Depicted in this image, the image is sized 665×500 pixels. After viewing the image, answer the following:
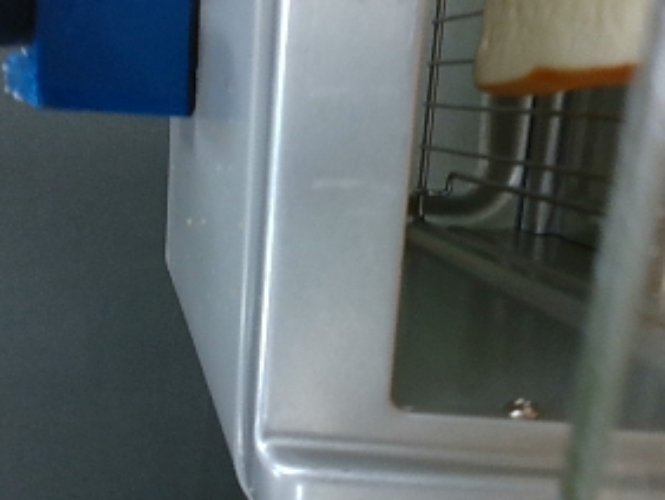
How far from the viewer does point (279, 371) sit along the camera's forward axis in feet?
0.41

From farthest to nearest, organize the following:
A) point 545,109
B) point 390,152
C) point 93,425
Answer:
point 93,425 → point 545,109 → point 390,152

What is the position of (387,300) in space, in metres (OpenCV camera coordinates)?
(0.009, 0.009, 0.121)

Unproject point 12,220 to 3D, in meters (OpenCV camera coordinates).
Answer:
(-0.217, -0.020, 0.495)

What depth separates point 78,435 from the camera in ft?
1.84

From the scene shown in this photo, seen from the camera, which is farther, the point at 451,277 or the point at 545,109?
the point at 545,109

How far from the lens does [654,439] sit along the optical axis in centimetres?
12.8

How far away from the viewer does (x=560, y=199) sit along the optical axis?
1.018 feet

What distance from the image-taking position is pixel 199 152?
19.0cm

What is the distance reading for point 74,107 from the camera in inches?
7.03

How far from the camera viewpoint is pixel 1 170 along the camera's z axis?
0.48 m

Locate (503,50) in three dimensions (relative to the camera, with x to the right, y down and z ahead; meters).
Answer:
(0.052, -0.060, 0.218)

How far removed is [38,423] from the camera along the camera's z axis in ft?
1.80

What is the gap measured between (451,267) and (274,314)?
13.3cm

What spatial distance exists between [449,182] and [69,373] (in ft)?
1.14

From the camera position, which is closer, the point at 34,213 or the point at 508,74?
the point at 508,74

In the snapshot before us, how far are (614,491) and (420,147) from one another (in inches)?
8.71

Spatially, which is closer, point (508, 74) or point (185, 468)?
point (508, 74)

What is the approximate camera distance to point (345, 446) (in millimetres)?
124

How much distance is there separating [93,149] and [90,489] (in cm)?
27.5

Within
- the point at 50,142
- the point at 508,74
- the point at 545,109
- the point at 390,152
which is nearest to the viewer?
the point at 390,152

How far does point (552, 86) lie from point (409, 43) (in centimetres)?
10.5

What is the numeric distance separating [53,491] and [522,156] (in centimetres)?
45.3
